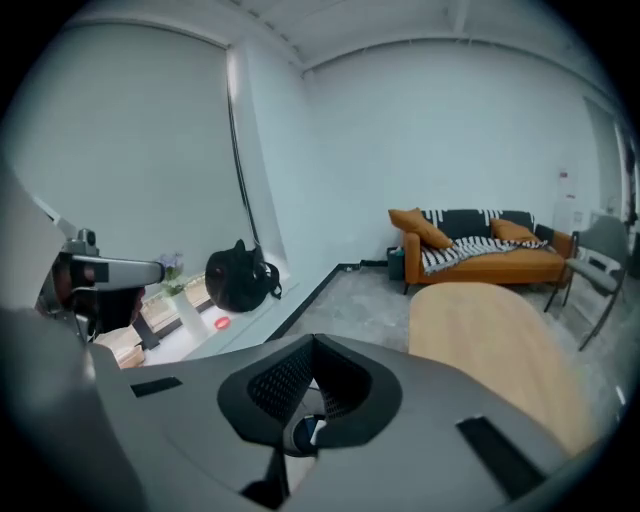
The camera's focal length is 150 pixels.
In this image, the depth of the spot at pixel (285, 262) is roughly 108.5 centimetres.
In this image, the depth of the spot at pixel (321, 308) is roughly 128.0 centimetres.
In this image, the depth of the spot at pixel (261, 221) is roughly 104.8 centimetres.
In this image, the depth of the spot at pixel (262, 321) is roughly 87.8 centimetres.
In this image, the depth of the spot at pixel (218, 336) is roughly 61.0 centimetres.
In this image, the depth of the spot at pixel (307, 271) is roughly 131.4 centimetres.
